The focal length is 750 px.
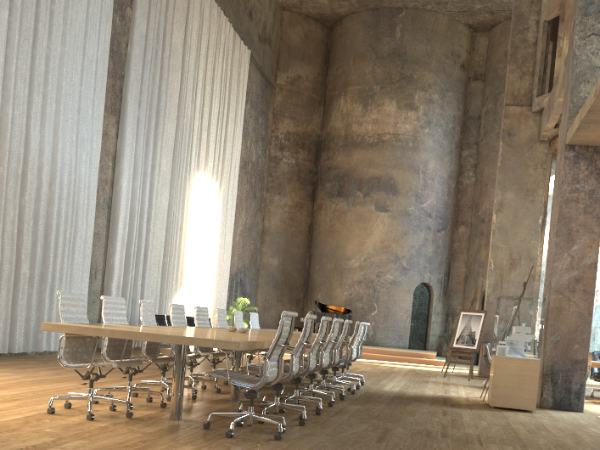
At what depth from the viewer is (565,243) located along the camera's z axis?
1097 cm

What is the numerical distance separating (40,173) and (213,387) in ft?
15.6

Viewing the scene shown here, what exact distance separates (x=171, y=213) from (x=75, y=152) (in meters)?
4.45

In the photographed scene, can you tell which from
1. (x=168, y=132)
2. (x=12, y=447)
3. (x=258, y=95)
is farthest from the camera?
(x=258, y=95)

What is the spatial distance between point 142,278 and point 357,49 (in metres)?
13.8

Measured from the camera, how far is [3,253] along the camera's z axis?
10.8 meters

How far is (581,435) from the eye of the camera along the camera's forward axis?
785 cm

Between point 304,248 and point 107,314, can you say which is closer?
point 107,314

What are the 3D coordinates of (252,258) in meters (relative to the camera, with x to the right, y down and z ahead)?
(-1.58, 1.13, 24.94)

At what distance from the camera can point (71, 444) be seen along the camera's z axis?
4765mm

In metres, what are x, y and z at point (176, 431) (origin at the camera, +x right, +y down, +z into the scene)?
(-0.97, 1.61, 5.66)

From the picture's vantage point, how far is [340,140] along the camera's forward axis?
26.2 m

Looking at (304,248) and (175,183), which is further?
(304,248)

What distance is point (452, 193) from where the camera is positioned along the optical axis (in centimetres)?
2625

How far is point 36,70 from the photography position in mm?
11609

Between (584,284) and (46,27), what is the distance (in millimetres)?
8915

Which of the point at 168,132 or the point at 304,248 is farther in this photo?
the point at 304,248

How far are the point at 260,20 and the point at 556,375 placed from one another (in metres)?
16.7

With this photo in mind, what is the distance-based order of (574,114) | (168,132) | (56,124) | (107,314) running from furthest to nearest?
(168,132) → (56,124) → (574,114) → (107,314)

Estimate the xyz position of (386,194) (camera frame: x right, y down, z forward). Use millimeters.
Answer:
(2869, -964, 25178)

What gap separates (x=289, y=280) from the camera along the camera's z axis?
26.4 metres

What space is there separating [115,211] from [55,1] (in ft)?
13.1

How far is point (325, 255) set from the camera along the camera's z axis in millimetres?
25931
